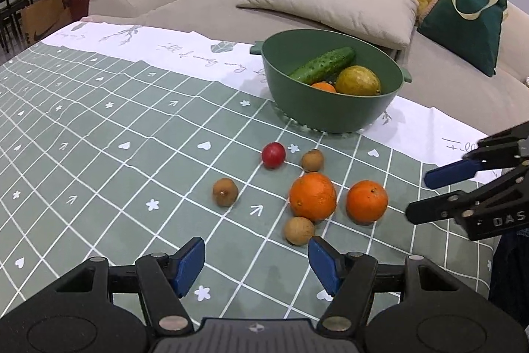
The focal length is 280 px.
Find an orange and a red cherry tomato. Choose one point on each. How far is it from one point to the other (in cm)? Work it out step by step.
Orange: at (311, 197), depth ≈ 24.6 cm
Red cherry tomato: at (274, 153), depth ≈ 29.8 cm
Difference in the image plane ≈ 5.3 cm
Depth difference = 29.8 - 24.6 = 5.2 cm
Distance = √(difference in the image plane² + depth difference²) = √(5.3² + 5.2²) = 7.4 cm
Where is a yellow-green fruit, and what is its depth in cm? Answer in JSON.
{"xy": [355, 81], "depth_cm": 35.0}
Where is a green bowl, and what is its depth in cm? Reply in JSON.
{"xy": [317, 109], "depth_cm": 30.0}
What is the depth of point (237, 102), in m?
0.39
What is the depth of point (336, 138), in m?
0.35
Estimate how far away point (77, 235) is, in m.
0.24
